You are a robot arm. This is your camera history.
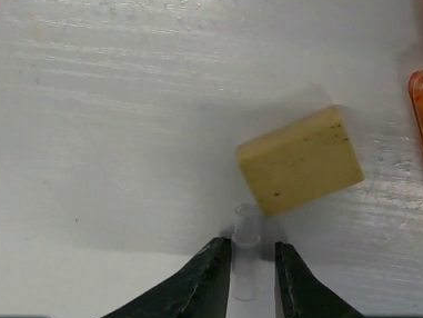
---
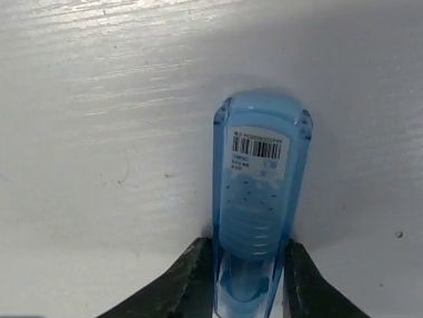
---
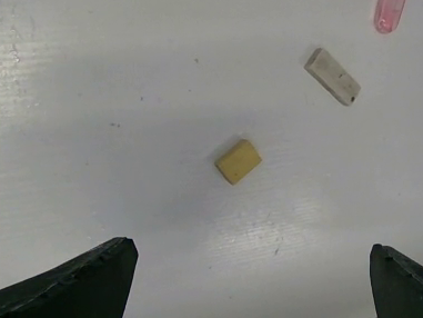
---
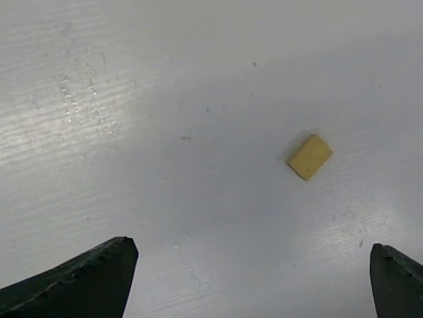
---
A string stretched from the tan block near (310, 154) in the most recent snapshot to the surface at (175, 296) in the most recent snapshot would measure 15.7cm.
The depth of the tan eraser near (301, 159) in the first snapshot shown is 12.2cm.
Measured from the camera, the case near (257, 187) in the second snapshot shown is 12.5cm away.
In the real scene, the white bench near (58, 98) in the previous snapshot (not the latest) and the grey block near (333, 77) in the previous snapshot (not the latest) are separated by 21.7cm, point to point.
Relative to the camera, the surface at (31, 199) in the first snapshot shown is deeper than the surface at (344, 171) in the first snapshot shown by 3.0cm.
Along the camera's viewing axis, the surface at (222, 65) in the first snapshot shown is 12.7cm out.
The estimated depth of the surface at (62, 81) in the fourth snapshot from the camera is 32.6cm.
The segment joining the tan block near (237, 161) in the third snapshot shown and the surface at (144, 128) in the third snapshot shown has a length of 7.6cm.
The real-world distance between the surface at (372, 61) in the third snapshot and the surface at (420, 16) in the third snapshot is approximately 6.8cm.
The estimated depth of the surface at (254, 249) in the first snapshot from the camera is 14.7cm.
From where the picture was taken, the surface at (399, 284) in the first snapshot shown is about 14.4cm away.
